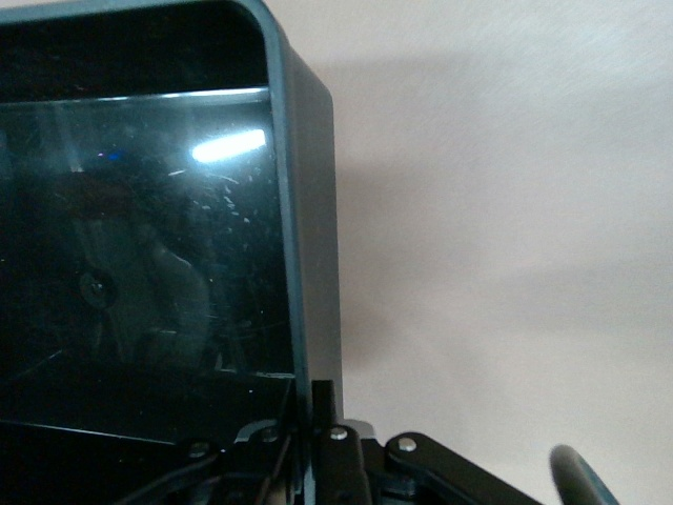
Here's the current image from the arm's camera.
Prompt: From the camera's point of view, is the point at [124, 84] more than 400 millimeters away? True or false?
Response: false

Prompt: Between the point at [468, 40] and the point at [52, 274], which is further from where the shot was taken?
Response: point at [52, 274]

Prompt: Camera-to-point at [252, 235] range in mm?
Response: 220

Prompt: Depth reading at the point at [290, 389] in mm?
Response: 155

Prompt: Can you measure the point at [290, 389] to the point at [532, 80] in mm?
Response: 180

